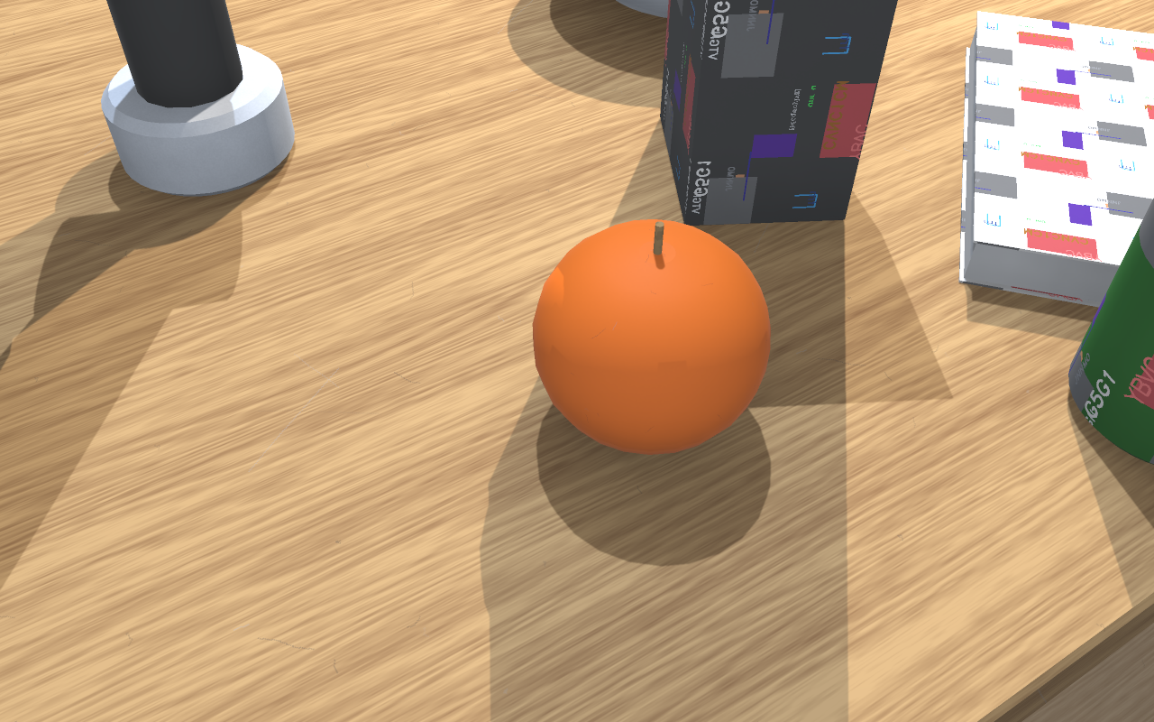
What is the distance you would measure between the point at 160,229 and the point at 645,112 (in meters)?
0.22

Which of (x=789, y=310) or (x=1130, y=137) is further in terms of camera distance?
(x=1130, y=137)

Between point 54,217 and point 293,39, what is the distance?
0.531 feet

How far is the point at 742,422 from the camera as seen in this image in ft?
1.12

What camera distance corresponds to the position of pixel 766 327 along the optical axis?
1.001 feet

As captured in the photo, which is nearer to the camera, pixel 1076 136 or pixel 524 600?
pixel 524 600

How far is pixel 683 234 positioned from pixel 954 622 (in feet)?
0.44

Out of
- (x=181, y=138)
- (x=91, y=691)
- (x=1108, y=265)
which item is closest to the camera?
(x=91, y=691)

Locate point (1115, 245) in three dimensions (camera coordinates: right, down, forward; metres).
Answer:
(0.197, -0.042, 0.376)

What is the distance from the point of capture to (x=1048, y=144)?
421 millimetres

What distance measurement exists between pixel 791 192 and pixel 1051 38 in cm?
18.1

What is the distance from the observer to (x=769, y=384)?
0.35 metres

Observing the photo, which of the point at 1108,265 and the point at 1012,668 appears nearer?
the point at 1012,668

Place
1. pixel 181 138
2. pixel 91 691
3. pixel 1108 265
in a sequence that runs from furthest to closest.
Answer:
pixel 181 138, pixel 1108 265, pixel 91 691

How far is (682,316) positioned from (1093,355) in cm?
14.3

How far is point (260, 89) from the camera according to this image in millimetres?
419

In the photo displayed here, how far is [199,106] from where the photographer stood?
41.0 centimetres

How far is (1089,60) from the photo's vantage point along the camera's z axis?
0.47 metres

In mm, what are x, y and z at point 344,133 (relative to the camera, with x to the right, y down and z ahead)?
(-104, -102, 460)

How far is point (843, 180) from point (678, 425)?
158mm

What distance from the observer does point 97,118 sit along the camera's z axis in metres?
0.47

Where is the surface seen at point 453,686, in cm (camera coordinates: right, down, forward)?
(-3.3, 8.7, 27.5)

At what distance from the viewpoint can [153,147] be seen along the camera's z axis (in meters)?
0.41
